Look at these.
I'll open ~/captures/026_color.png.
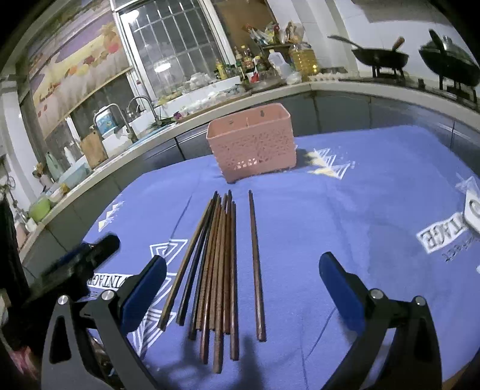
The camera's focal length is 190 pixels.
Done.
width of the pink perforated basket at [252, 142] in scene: 158 mm
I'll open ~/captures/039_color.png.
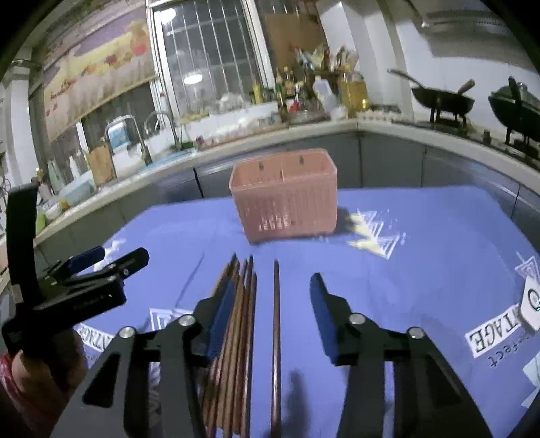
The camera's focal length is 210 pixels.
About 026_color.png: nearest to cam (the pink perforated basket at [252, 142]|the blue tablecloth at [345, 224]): the blue tablecloth
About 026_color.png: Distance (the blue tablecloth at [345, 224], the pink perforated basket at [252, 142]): 217 mm
